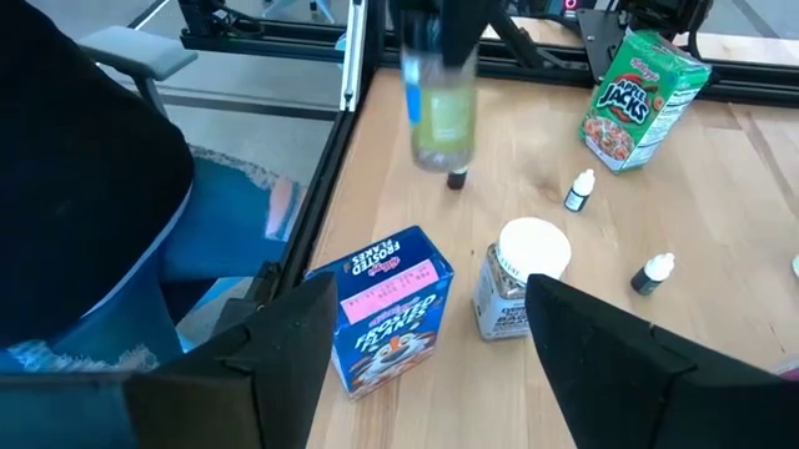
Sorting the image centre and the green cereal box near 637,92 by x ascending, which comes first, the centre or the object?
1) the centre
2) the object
1) the centre
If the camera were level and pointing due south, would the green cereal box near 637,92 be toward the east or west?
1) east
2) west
2) west
